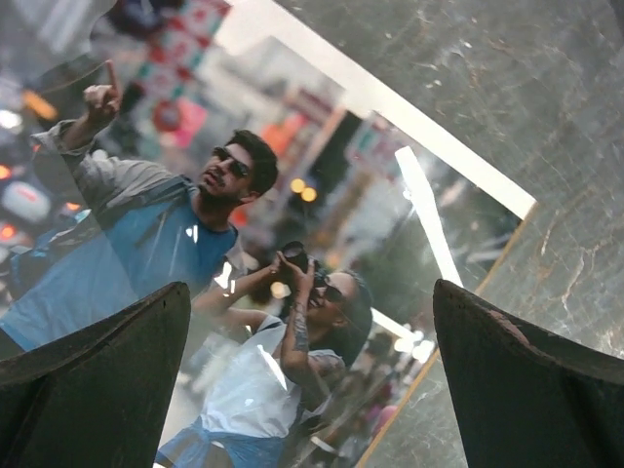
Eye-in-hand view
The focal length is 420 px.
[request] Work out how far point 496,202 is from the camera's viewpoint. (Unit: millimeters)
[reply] 279 mm
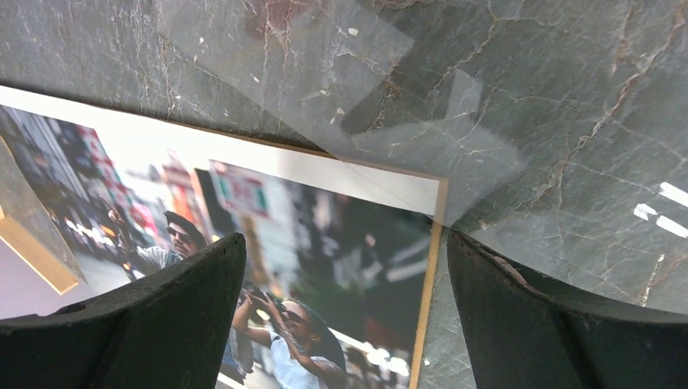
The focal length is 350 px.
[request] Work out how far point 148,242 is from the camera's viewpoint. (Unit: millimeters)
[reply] 288 mm
